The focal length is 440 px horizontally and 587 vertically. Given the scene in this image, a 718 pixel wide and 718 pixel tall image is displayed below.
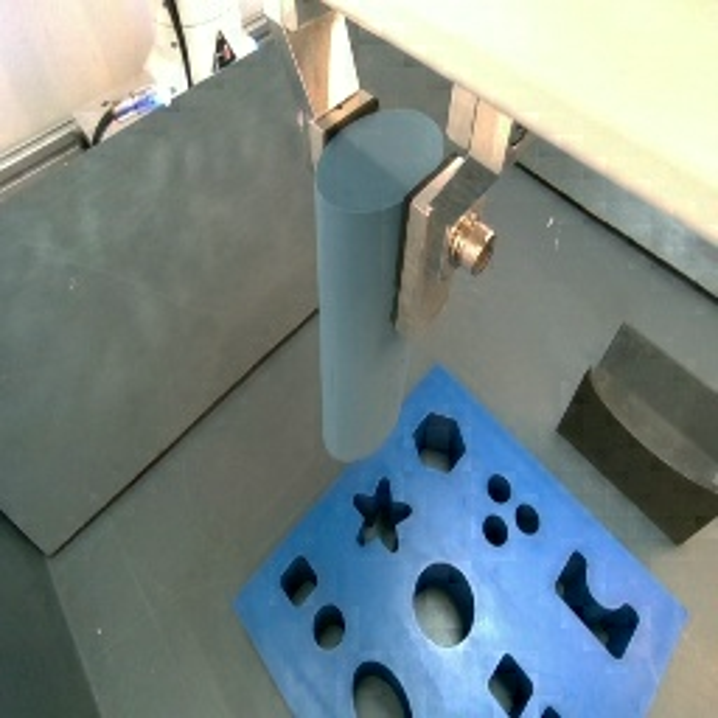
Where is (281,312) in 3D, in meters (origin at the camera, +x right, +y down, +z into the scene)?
(-0.075, -0.040, 0.480)

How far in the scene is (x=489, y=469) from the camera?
35.6 centimetres

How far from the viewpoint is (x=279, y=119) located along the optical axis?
1.495ft

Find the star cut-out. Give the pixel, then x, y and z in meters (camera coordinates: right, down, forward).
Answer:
[374,509], at (0.020, 0.092, 0.368)

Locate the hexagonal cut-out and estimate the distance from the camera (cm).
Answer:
(433,441), 40.3 cm

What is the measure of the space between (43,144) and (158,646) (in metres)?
0.617

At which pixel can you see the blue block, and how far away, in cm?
[464,576], 32.0 cm

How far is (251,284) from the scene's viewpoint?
1.502ft

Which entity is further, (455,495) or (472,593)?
(455,495)

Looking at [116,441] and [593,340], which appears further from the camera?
[593,340]

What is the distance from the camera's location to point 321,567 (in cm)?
32.6

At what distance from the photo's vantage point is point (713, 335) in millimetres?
467

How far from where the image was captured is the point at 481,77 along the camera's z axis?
7.5cm

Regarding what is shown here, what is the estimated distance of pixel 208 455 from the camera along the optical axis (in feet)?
1.402

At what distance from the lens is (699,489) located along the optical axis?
0.331 meters

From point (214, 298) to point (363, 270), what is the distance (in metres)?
0.343

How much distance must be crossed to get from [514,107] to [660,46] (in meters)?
0.020

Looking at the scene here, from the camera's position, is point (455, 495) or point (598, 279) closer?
point (455, 495)

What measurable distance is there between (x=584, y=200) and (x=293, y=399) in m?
0.420

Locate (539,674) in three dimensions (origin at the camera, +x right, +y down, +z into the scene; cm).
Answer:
(12.6, 15.6, 28.9)
